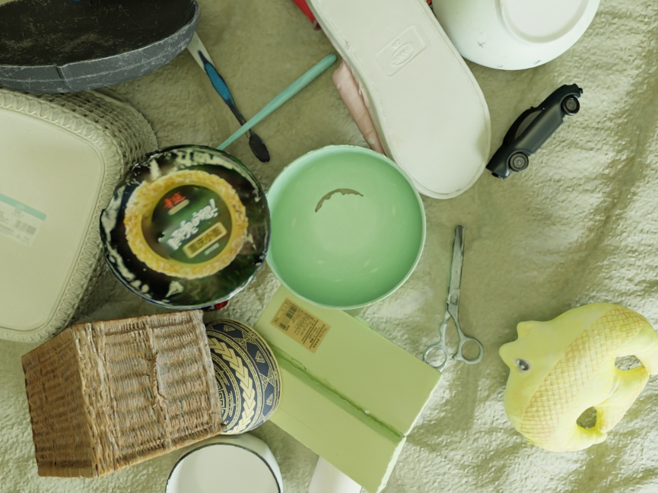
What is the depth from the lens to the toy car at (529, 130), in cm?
65.8
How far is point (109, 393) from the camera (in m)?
0.558
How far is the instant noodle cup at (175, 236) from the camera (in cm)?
61.8
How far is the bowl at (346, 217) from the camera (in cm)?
65.9
